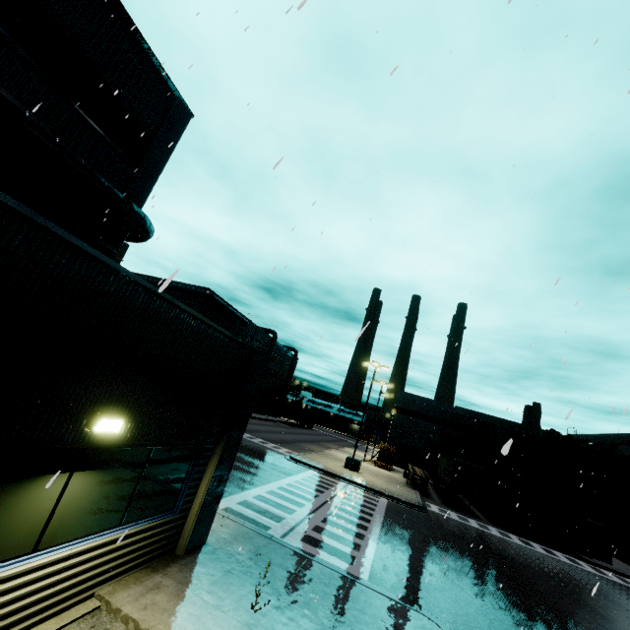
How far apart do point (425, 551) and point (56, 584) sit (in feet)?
46.2

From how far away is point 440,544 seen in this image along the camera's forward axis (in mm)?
15500

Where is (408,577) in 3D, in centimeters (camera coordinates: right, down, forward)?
(313, 882, 1059)

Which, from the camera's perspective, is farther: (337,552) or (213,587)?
(337,552)

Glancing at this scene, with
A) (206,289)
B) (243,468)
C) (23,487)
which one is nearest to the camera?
(23,487)

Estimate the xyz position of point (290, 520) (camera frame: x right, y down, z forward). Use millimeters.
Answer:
(-944, 8038, 12336)

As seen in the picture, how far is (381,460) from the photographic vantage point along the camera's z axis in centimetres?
4056

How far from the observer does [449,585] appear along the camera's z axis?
11047 mm

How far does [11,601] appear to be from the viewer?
4133mm

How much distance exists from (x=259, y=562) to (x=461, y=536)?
15.9 m

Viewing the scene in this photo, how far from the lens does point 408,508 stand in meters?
21.5

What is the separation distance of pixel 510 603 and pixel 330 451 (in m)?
28.5

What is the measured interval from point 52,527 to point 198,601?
311 centimetres

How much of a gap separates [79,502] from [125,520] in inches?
51.3

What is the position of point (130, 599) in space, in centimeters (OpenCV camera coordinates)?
(-318, 491, 543)

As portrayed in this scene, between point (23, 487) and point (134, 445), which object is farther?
point (134, 445)

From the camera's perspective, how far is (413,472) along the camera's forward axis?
3022 cm

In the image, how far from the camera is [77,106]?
1062 centimetres

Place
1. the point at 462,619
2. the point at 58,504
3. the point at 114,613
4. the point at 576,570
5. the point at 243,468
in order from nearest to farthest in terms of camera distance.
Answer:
the point at 58,504 < the point at 114,613 < the point at 462,619 < the point at 243,468 < the point at 576,570

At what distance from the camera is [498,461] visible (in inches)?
1245

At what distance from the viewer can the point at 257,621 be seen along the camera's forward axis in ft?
19.3

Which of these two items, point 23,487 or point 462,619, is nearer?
point 23,487

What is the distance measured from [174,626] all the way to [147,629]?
43 cm
